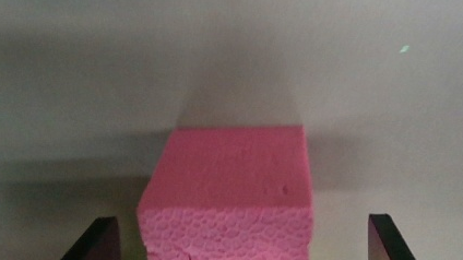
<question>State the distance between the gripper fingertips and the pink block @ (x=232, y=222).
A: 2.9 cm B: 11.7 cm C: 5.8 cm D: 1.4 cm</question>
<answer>A: 2.9 cm</answer>
